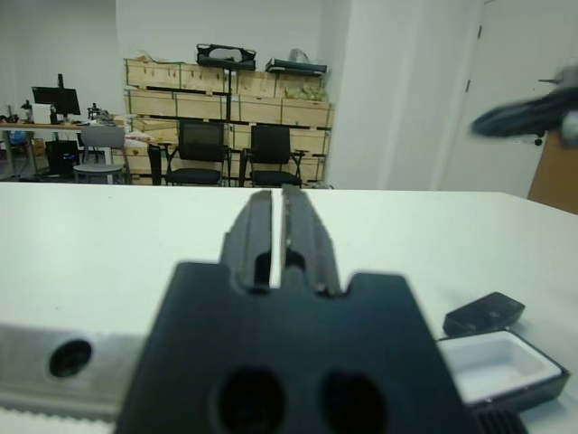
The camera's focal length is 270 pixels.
Prompt: Estimate depth: the box at (499, 364).
a. 0.20 meters
b. 0.35 meters
Response: a.

Prompt: What's nearer the camera in this picture, point (514, 400) or point (371, 80)?
a. point (514, 400)
b. point (371, 80)
Response: a.

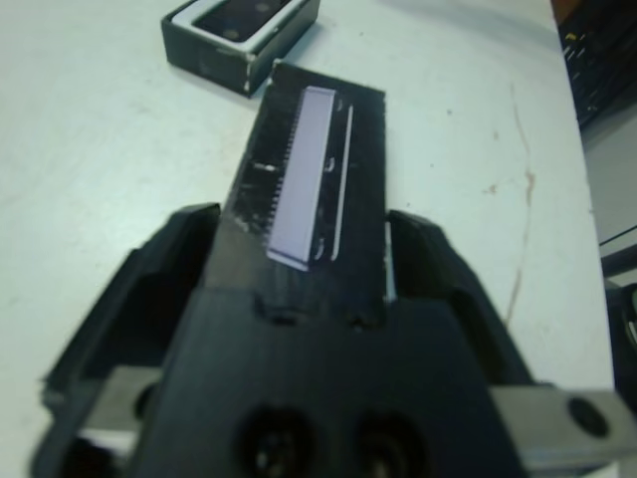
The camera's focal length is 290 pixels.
Prompt: Estimate depth: the lid at (308, 188).
a. 0.32 meters
b. 0.11 meters
c. 0.18 meters
d. 0.55 meters
Response: b.

Prompt: What's nearer the camera in this picture, the box at (235, 37) or point (34, 365)?
a. the box at (235, 37)
b. point (34, 365)
Response: b.

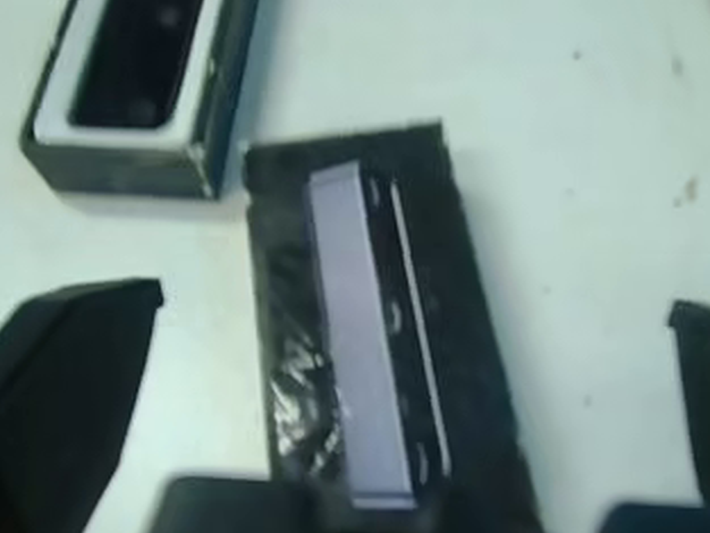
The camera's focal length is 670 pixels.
Prompt: Estimate depth: the lid at (375, 336).
a. 0.10 meters
b. 0.07 meters
c. 0.15 meters
d. 0.21 meters
Response: c.

Prompt: What's nearer the camera in this picture, point (44, 246) or point (613, 479)?
a. point (44, 246)
b. point (613, 479)
Response: b.

